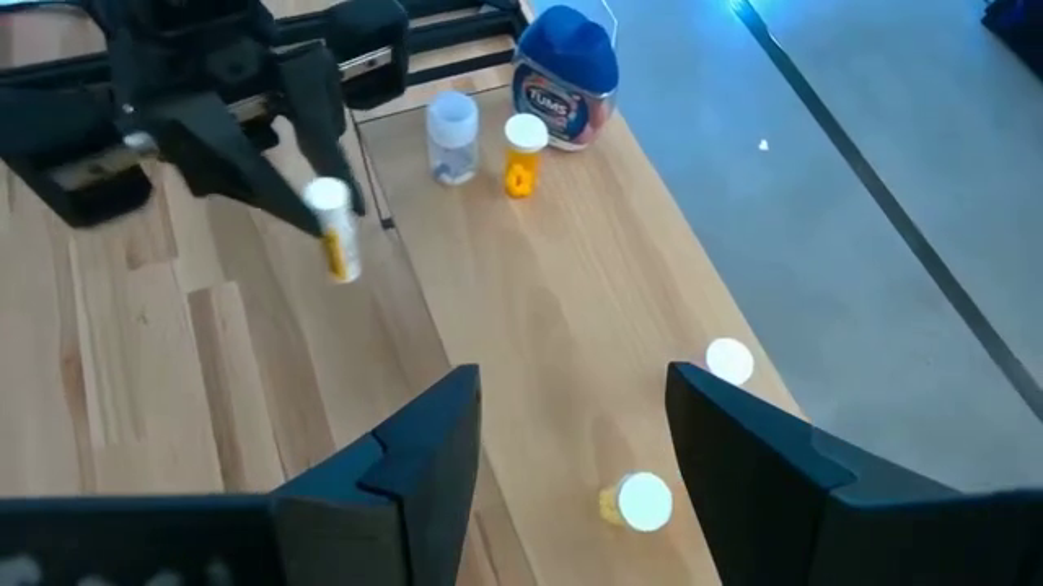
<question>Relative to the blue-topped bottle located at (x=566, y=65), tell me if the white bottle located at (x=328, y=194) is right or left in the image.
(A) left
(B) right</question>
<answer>(A)</answer>
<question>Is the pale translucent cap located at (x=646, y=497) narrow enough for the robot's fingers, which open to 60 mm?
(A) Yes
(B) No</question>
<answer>(A)</answer>
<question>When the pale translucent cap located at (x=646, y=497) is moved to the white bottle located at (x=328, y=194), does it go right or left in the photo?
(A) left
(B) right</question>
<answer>(A)</answer>
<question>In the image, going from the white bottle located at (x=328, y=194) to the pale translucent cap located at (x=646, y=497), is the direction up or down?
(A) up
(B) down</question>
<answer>(B)</answer>
